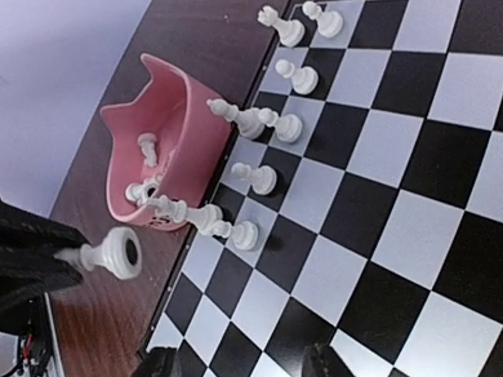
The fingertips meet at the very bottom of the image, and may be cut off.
Report fingertip-to-pink cat-ear bowl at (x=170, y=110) range.
12.3 in
In the left-right direction, how far is the chessboard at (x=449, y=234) from the fingers?
right by 3.0 in
Would the gripper still be short of the chessboard after advancing 4 in in the direction it points?
no
